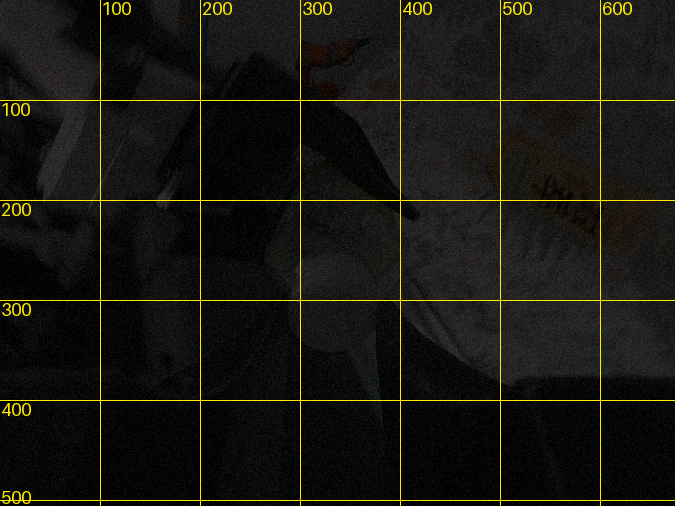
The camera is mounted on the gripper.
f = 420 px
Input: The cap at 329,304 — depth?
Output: Estimated at 5.5 in.
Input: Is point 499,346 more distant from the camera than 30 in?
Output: No
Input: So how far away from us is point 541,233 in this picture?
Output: Around 17.9 in.
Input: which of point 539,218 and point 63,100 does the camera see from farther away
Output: Probably point 539,218.
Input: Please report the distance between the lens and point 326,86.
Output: About 31.8 in.
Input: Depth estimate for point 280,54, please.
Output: That's 28.7 in.
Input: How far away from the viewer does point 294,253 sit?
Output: Somewhere near 7.2 in.
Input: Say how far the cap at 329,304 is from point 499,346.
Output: I'd say 14.4 in.
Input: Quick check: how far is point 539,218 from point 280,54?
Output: Roughly 20.8 in in a straight line.
